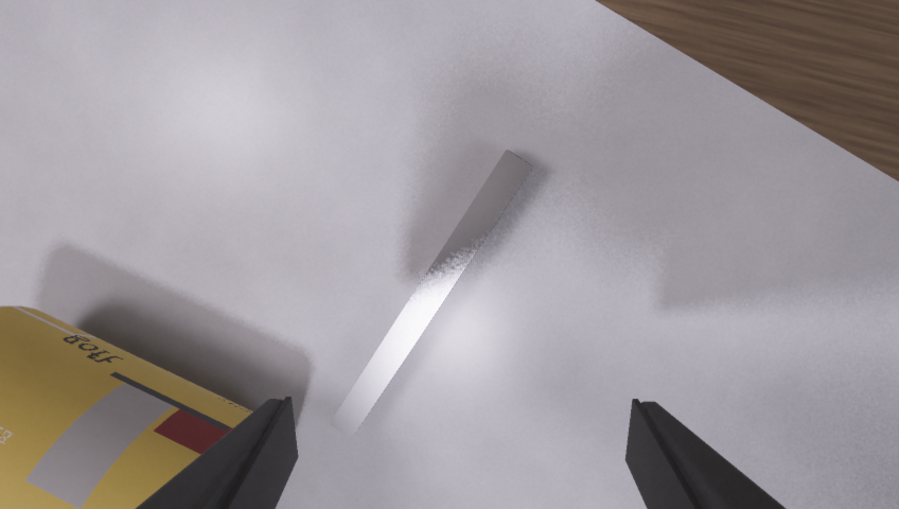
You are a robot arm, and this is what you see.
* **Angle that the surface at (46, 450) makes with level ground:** 48 degrees
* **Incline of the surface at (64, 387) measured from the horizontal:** 71 degrees
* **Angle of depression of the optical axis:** 75 degrees
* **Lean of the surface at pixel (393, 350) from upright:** 90 degrees
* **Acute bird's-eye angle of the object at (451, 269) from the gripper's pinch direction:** 57 degrees
